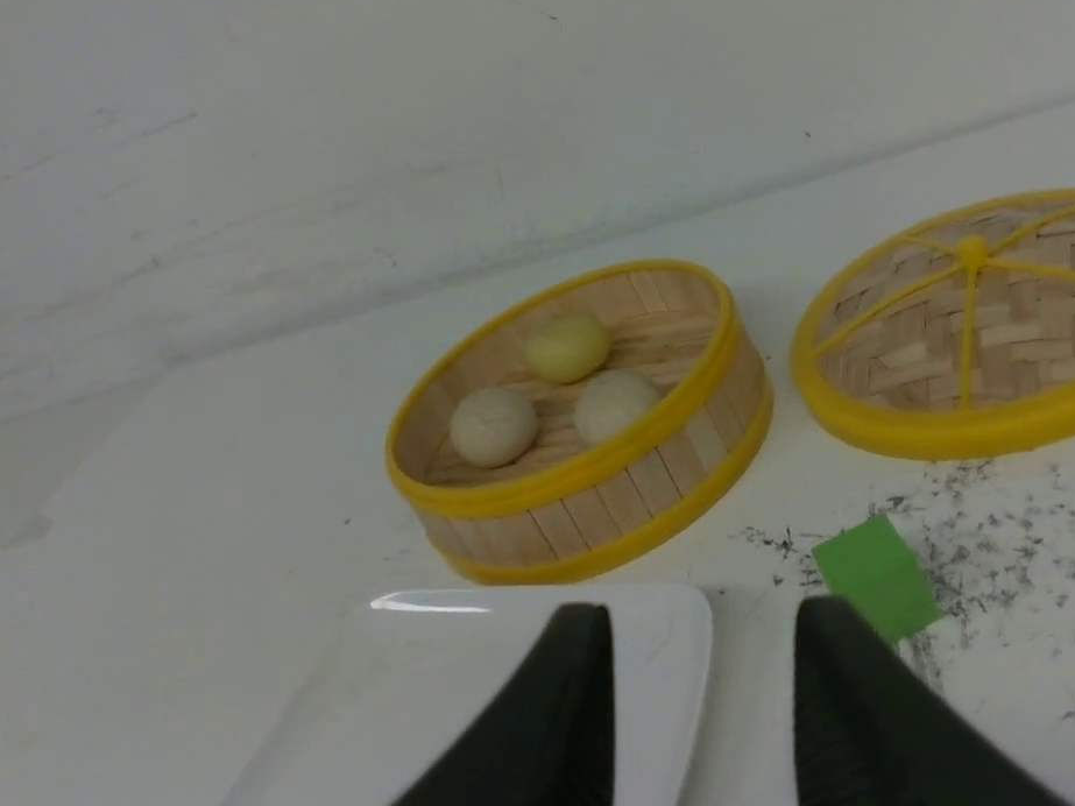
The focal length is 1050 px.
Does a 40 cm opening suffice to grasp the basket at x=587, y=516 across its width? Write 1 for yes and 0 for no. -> 1
